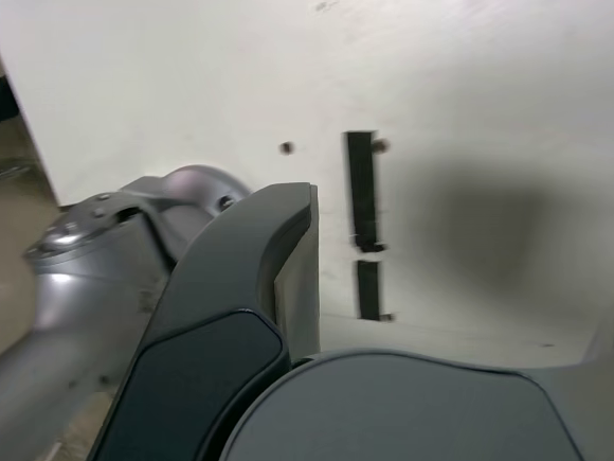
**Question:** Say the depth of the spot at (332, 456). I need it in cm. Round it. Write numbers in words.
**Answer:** Five centimetres

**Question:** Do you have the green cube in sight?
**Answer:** No

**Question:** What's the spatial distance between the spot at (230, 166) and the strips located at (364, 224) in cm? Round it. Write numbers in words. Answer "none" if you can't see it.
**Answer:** Ten centimetres

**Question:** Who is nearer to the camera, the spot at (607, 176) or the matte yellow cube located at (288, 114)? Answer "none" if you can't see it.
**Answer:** none

